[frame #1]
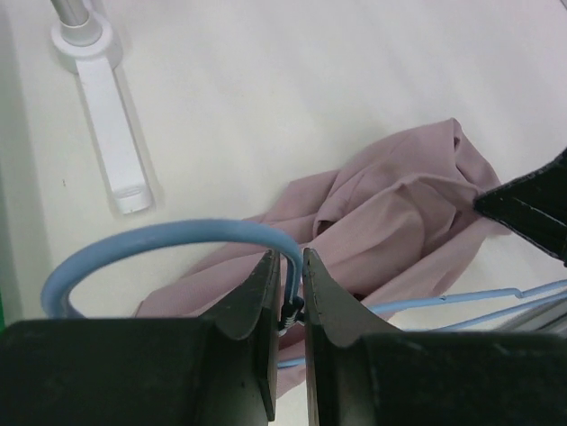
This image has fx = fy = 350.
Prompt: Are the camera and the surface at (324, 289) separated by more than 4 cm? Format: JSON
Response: {"answer": true}

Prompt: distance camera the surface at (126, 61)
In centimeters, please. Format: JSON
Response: {"answer_cm": 36.4}

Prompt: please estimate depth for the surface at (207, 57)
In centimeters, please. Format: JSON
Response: {"answer_cm": 37.9}

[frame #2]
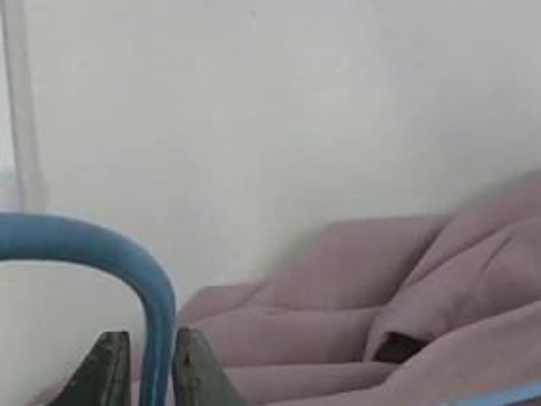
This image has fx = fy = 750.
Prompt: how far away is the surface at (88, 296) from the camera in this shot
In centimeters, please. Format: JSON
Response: {"answer_cm": 29.9}

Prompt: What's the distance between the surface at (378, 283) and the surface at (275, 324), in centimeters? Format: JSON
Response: {"answer_cm": 5.3}

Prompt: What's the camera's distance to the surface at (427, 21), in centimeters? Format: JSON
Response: {"answer_cm": 37.7}

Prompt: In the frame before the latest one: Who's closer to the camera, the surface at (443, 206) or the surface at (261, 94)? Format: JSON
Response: {"answer": "surface at (443, 206)"}

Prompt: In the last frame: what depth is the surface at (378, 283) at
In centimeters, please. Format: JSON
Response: {"answer_cm": 30.2}

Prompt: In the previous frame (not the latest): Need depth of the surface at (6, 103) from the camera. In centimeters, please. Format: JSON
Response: {"answer_cm": 33.4}

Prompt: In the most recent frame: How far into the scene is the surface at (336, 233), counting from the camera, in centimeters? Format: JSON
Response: {"answer_cm": 30.5}

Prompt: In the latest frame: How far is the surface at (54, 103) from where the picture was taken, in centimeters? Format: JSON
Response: {"answer_cm": 32.7}

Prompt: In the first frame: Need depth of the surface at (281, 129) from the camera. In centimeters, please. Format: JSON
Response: {"answer_cm": 36.5}

